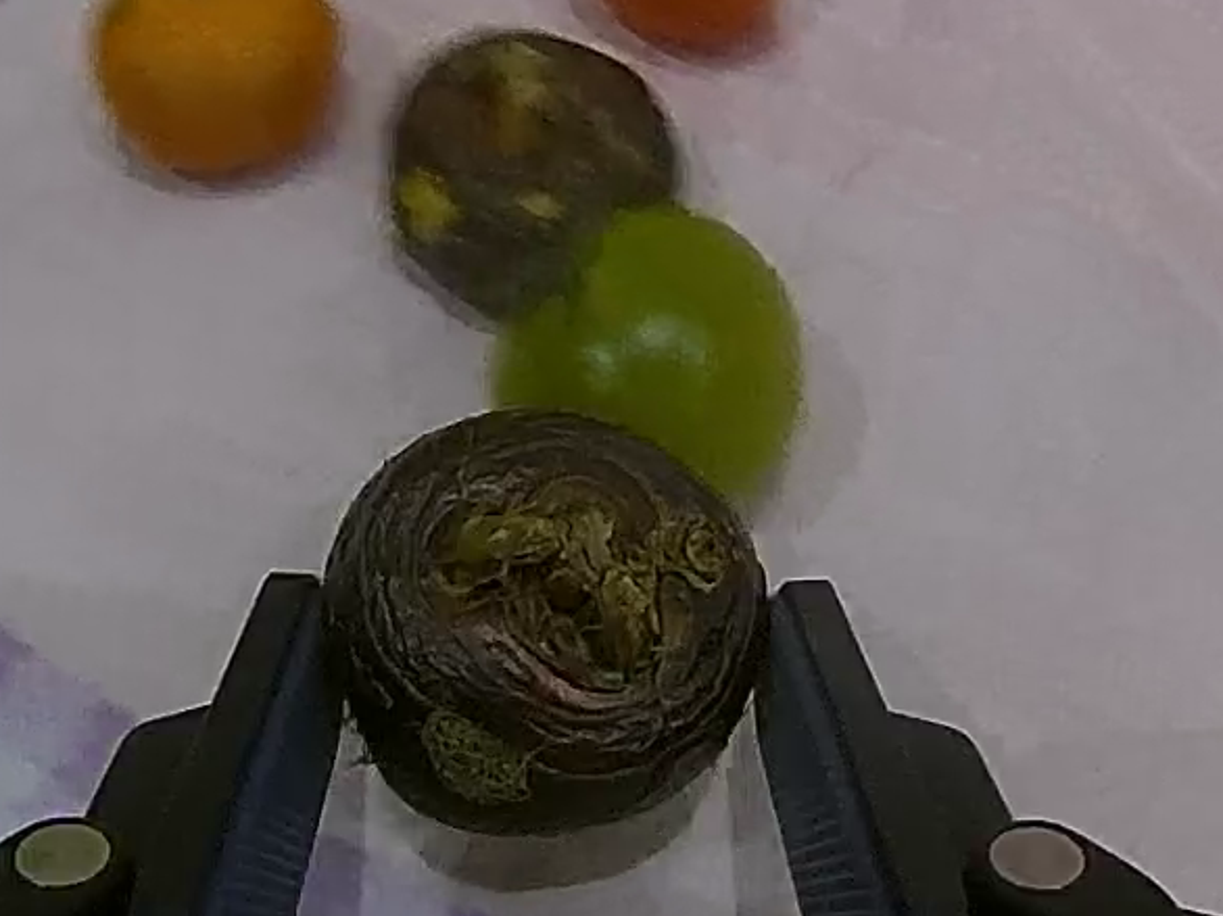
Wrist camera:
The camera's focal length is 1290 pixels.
Input: From the camera's view, can you rule out the orange at column 218, row 28 being to the left of the dark wrinkled fruit at column 541, row 601?
Output: no
Input: If the dark wrinkled fruit at column 541, row 601 is nudged a bit to the right in the camera view, does the horizontal gap between it and the orange at column 218, row 28 shrink?
Output: no
Input: When rendering a z-buffer whose values increase with distance from the camera, which has the smaller value, the dark wrinkled fruit at column 541, row 601 or the orange at column 218, row 28?
Output: the dark wrinkled fruit
Input: To bring the camera into contact with one of the orange at column 218, row 28 or the dark wrinkled fruit at column 541, row 601, which needs more travel?
Output: the orange
